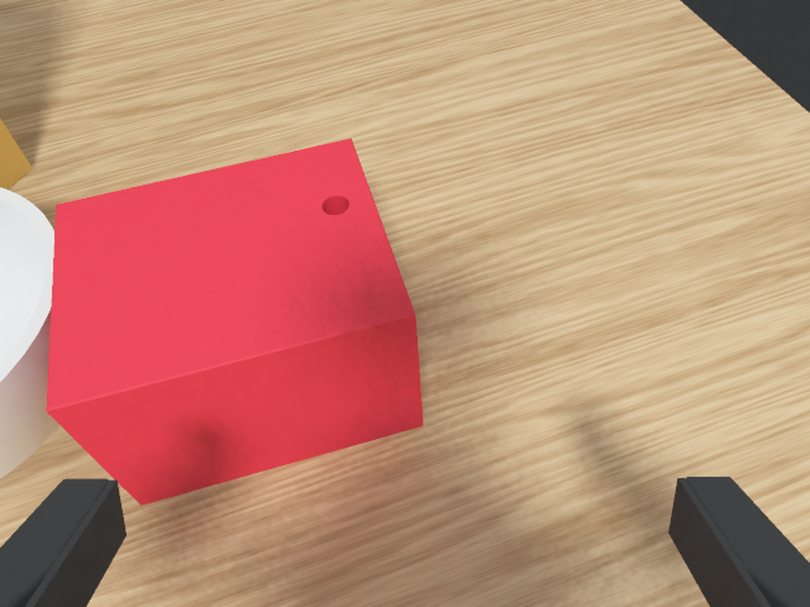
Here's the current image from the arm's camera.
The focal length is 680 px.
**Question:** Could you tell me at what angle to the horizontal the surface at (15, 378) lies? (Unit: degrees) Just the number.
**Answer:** 85

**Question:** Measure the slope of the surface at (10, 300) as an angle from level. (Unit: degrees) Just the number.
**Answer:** 0

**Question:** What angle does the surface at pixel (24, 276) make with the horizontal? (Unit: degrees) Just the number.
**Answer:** 71

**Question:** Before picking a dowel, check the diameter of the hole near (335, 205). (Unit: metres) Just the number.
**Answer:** 0.008

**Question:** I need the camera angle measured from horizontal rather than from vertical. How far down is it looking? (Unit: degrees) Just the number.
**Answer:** 53

